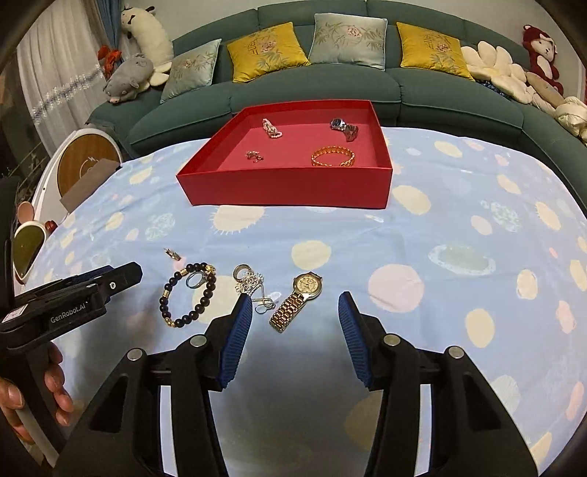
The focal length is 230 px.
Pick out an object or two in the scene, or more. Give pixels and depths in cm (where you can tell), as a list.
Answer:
- gold watch [298,299]: 17.0 cm
- small ornament [254,156]: 33.6 cm
- mirror [26,250]
- pink bead bracelet [272,128]
- green sofa [367,88]: 70.2 cm
- dark bead bracelet [183,299]

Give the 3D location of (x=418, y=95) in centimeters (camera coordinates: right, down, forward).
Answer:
(49.0, -55.8, 65.5)

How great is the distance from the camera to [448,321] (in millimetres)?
137

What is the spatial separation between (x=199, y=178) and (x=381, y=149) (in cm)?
21.8

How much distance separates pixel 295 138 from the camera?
35.8 cm

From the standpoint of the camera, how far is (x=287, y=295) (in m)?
0.18

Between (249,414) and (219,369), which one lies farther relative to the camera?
(249,414)

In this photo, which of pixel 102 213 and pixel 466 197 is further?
pixel 102 213

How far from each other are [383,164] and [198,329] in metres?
0.25

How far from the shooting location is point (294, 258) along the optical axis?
0.20 metres

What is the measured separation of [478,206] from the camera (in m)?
0.20

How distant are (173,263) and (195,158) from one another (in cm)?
14.5

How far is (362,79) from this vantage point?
28.15 inches

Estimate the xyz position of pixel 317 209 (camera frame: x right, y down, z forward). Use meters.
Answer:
(0.026, -0.030, 0.237)

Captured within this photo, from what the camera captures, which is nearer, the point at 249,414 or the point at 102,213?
the point at 249,414

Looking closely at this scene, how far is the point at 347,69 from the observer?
789 millimetres

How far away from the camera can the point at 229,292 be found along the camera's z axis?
0.617ft
